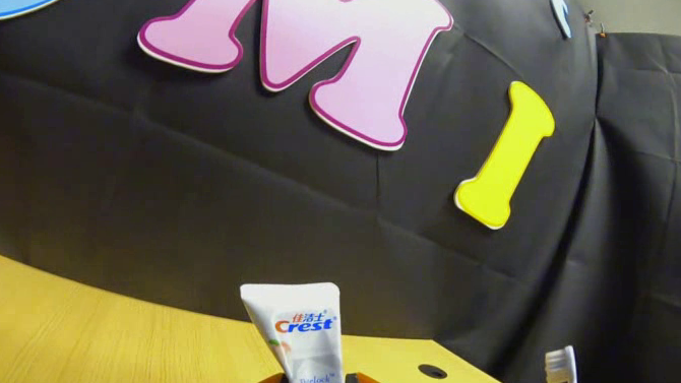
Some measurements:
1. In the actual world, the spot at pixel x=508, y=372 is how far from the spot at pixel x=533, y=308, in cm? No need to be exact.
19cm.
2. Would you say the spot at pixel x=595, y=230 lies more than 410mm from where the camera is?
Yep.
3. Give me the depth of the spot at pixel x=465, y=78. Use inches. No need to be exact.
19in.
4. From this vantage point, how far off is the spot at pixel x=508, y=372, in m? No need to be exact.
0.60m.
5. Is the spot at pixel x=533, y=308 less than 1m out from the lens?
Yep.
